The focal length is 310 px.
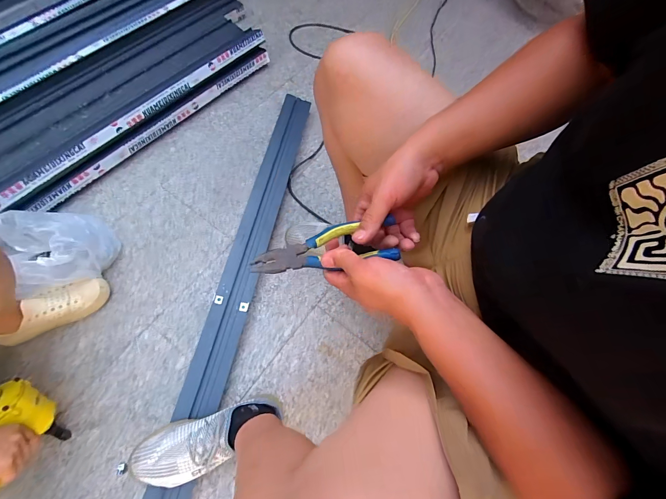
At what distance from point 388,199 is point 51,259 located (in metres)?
0.781

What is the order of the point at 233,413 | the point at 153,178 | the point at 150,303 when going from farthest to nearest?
1. the point at 153,178
2. the point at 150,303
3. the point at 233,413

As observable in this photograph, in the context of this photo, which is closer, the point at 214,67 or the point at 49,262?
the point at 49,262

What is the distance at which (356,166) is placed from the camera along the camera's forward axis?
0.528m

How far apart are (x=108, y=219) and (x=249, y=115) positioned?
560mm

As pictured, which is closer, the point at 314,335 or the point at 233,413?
the point at 233,413

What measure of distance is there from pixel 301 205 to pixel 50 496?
882 mm

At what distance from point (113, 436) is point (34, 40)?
1.311 metres

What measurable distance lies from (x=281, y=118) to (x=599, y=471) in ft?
3.418

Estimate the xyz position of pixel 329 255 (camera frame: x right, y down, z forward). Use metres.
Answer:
(-0.005, 0.007, 0.374)

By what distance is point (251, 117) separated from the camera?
1.088 metres

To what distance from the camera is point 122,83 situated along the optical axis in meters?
1.068

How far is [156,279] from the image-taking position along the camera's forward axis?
0.837m

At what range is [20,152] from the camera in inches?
36.96

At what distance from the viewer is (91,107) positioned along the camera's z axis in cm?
101.3

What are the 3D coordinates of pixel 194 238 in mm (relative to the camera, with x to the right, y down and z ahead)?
(-396, -33, 893)

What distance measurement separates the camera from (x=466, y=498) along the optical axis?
253mm

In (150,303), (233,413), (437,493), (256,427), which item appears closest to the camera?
(437,493)

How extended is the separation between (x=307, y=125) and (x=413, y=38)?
68.5 cm

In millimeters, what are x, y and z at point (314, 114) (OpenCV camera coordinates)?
(-65, -468, 1080)

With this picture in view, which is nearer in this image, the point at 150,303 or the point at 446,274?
the point at 446,274

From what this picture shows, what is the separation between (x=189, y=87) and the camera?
102.0 cm

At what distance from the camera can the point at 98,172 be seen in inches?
36.85
